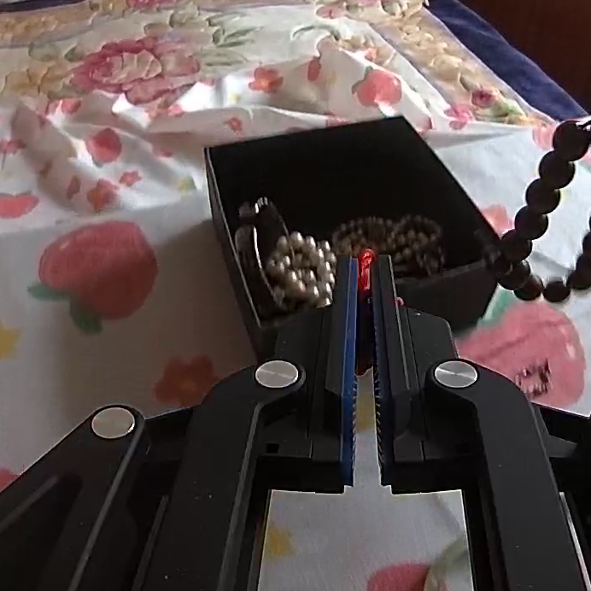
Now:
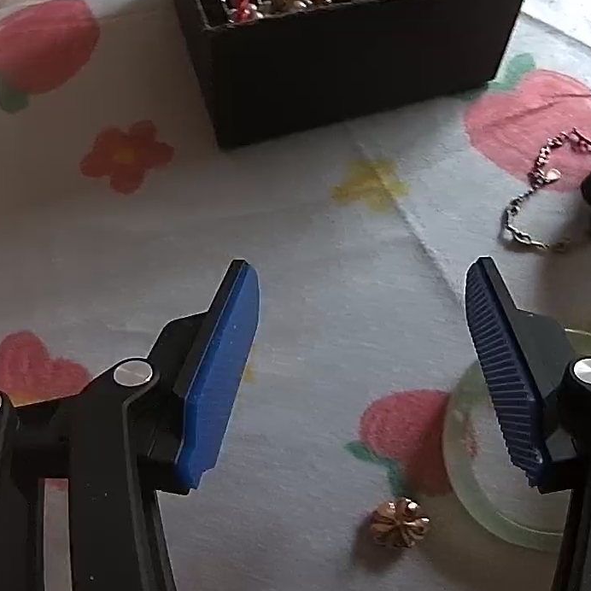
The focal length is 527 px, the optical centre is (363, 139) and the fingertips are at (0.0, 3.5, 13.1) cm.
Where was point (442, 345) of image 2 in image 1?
[426, 534]
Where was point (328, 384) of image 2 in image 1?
[344, 557]
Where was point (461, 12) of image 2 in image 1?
[452, 286]
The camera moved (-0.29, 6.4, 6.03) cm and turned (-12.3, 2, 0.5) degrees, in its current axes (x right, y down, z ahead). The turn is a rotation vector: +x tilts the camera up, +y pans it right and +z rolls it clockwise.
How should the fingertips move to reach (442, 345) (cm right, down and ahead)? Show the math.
In image 1: (426, 534)
Lens distortion: too large to triangulate
Depth: about 15.1 cm
Right of the camera: about 2.4 cm
Down from the camera: about 6.3 cm
From the fingertips = (right, down, depth) - fingertips = (2.4, 6.3, 15.1) - (0.0, 3.5, 13.1) = (2.4, 2.8, 2.0) cm
If I closed now, would that point be between the fingertips? no
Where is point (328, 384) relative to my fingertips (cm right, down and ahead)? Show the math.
In image 1: (344, 557)
Lens distortion: too large to triangulate
Depth: about 13.9 cm
Right of the camera: about -1.0 cm
Down from the camera: about 7.0 cm
From the fingertips = (right, down, depth) - fingertips = (-1.0, 7.0, 13.9) - (0.0, 3.5, 13.1) = (-1.0, 3.5, 0.8) cm
If I closed now, would that point be between the fingertips? no
